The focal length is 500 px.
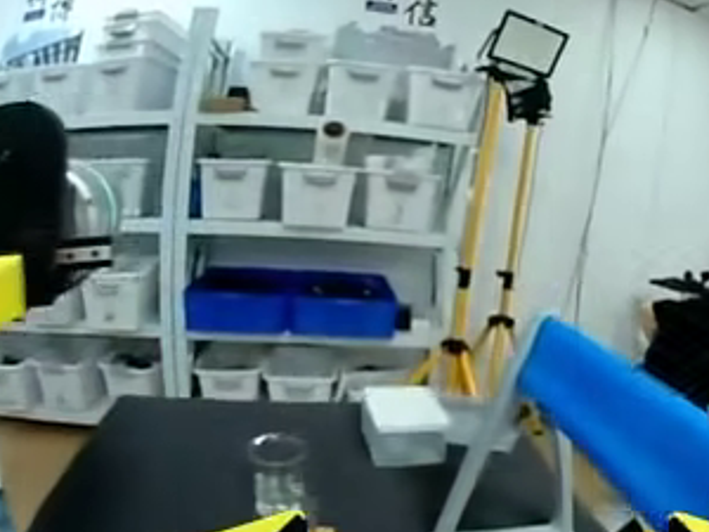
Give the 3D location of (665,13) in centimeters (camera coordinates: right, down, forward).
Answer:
(173.1, -165.9, 234.8)

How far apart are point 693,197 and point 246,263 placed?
2.614m

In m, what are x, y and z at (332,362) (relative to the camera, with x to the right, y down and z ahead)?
(-0.111, 0.445, 2.312)

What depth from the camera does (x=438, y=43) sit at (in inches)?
91.72

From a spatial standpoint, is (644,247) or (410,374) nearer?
(410,374)

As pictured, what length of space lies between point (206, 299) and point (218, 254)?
629mm

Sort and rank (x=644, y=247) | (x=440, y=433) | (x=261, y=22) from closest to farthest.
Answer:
(x=440, y=433), (x=261, y=22), (x=644, y=247)

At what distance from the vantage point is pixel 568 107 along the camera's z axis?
2.429 meters

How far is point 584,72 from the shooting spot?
240.1 cm

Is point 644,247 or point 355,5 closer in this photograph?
point 355,5

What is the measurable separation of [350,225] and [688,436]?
1.772 metres

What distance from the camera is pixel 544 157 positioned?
2.465 m

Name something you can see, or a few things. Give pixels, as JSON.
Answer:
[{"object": "small glass beaker", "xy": [282, 474]}]

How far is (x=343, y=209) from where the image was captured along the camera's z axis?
1872 millimetres

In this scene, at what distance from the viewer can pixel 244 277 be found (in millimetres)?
2408

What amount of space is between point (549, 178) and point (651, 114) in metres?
0.792

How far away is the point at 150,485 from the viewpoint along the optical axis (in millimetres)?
555

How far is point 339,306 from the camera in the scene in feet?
6.233
